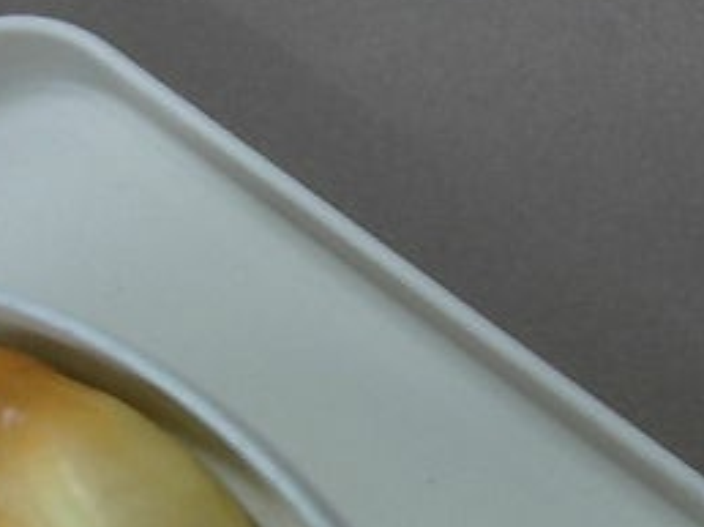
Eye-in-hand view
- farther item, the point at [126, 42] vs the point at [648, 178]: point at [126, 42]
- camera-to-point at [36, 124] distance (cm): 23.2
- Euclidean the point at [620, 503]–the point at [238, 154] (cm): 8.2
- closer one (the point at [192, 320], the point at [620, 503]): point at [620, 503]
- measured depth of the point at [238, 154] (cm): 20.8
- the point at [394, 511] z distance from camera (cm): 19.7
